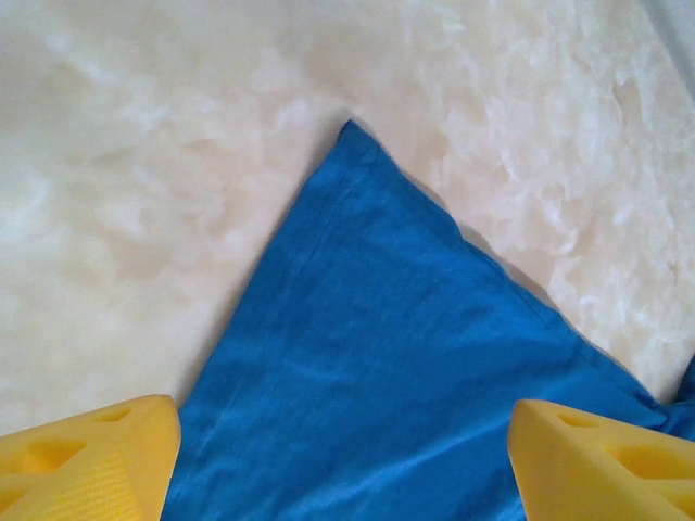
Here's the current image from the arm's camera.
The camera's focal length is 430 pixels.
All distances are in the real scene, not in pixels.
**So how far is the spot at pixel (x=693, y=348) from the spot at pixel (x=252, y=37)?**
About 45.2 cm, straight-line.

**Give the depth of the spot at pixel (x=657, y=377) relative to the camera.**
Roughly 36.0 cm.

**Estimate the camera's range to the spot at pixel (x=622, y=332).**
About 32.4 cm from the camera.

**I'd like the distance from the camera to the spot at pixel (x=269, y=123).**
17.3 cm or so.

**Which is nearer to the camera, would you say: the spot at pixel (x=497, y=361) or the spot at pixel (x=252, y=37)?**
The spot at pixel (x=252, y=37) is nearer the lens.

